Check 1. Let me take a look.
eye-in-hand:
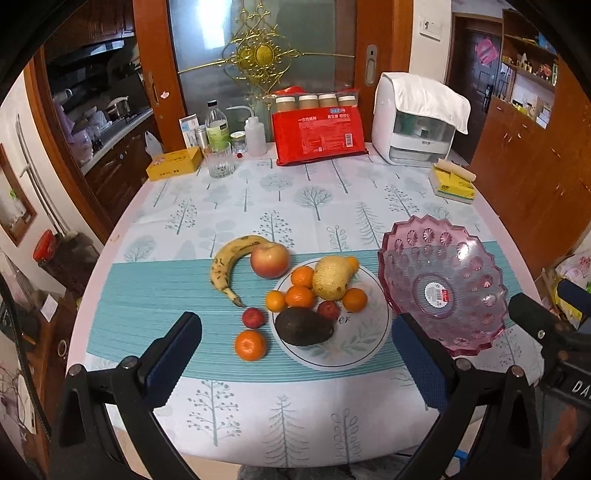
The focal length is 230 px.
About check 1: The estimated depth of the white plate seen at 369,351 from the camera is 308 mm.
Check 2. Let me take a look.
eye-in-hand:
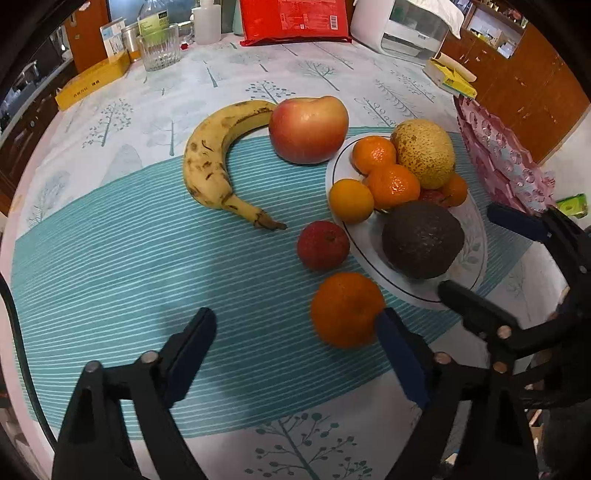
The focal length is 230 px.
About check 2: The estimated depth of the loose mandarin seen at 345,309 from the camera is 113 mm.
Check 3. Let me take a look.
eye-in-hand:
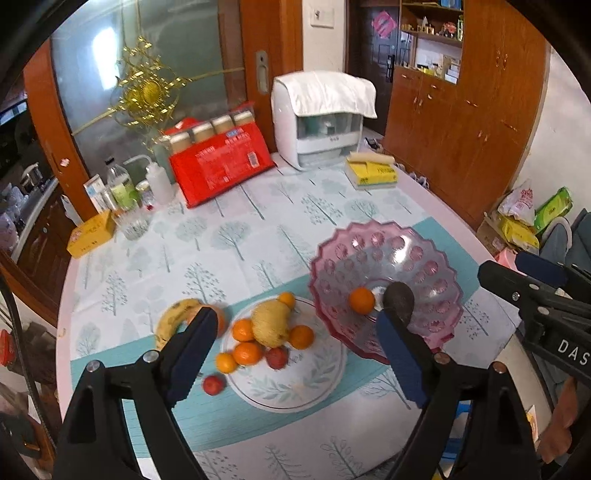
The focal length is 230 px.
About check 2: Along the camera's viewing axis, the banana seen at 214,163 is 151 mm out.
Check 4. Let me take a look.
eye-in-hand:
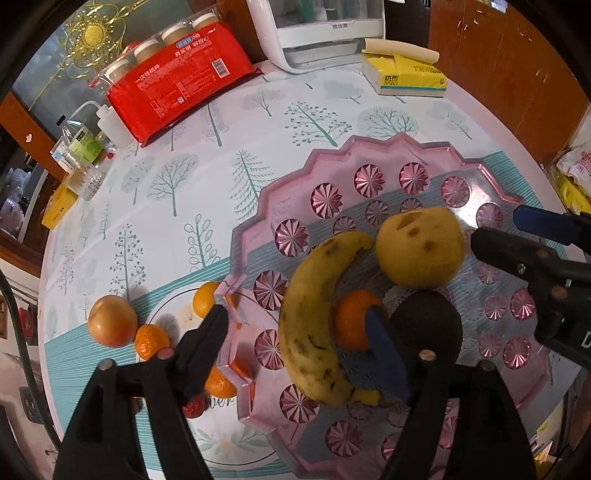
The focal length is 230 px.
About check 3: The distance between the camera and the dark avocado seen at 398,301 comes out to 330 mm.
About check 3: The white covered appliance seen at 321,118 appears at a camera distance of 560 mm.
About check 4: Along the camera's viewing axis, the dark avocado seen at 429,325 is 119 mm out.
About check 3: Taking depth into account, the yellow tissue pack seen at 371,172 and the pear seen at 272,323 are 483 mm apart.
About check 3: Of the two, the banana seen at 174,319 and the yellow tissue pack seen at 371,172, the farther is the yellow tissue pack.
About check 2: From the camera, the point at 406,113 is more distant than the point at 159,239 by 115 mm.
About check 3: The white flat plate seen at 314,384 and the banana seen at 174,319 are 259 mm apart.
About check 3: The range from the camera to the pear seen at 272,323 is 307 mm.
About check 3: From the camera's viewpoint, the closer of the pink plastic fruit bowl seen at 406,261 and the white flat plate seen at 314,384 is the white flat plate.
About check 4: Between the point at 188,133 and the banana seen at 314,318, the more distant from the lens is the point at 188,133.
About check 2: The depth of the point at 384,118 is 247 mm.
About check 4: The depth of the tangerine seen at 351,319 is 146 mm.
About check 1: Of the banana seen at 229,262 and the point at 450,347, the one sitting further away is the banana seen at 229,262.
